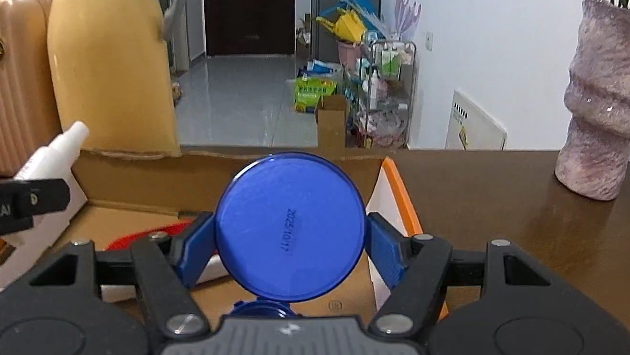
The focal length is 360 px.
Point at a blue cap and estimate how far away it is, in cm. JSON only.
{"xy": [291, 214], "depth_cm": 13.5}
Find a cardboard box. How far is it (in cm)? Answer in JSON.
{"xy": [331, 108], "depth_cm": 206.6}
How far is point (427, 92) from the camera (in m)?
1.657
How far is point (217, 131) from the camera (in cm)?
252.0
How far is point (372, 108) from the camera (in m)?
1.948
